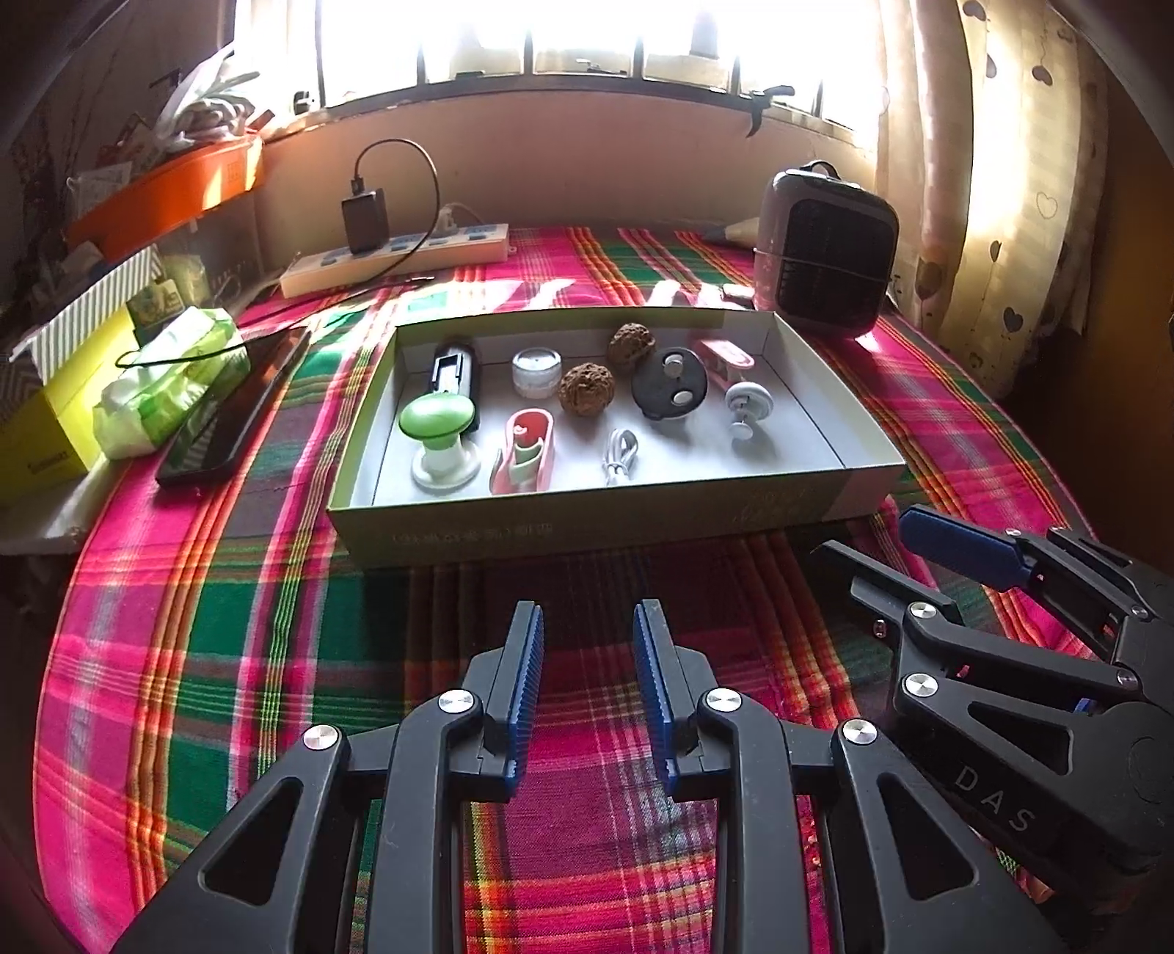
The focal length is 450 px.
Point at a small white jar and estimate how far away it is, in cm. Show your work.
Location: (536, 371)
Edge pixels: (512, 373), (561, 373)
Span in pixels = 561 - 512 = 49 px
Real span ≈ 2.6 cm
Depth = focal length × real span / span in pixels = 450 × 2.6 / 49 = 23.9 cm
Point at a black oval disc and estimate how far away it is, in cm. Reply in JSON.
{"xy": [670, 384], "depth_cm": 22.6}
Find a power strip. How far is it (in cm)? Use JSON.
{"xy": [393, 250], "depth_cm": 37.8}
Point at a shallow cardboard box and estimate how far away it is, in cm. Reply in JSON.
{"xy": [588, 518], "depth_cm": 16.1}
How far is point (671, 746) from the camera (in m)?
0.070
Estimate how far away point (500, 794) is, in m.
0.064
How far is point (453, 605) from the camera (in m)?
0.159
